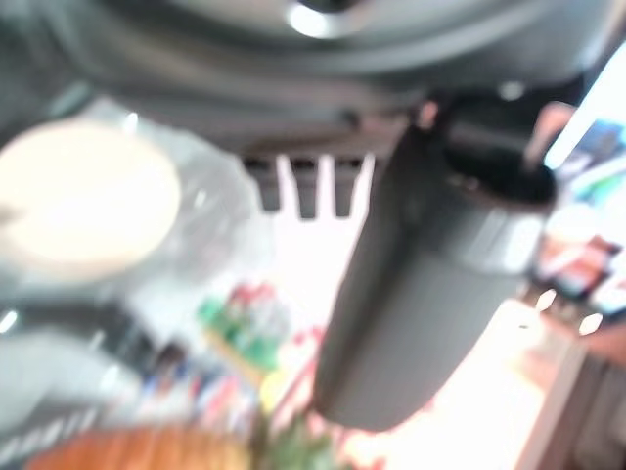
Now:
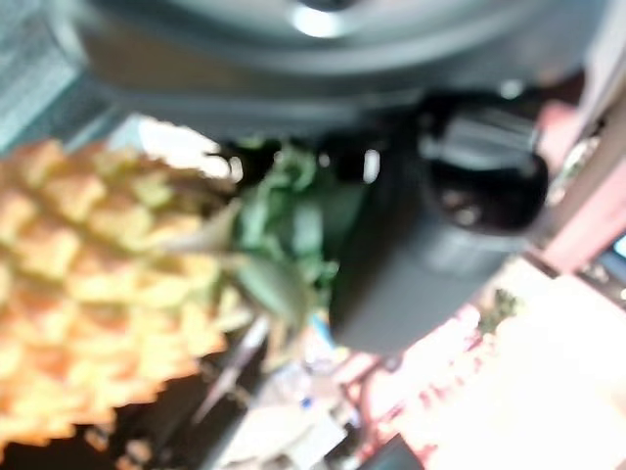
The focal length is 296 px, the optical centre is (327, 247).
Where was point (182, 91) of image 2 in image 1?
on the gripper
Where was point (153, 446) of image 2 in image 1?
out of view
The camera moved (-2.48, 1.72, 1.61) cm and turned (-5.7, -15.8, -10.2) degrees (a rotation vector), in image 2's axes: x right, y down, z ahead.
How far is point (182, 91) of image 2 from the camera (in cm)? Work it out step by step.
Match in image 1: it moves with the camera, so can't triangulate
Depth ~ 5.6 cm
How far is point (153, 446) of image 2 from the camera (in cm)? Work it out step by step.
Match in image 1: out of view, so can't triangulate
Depth ~ 14.8 cm
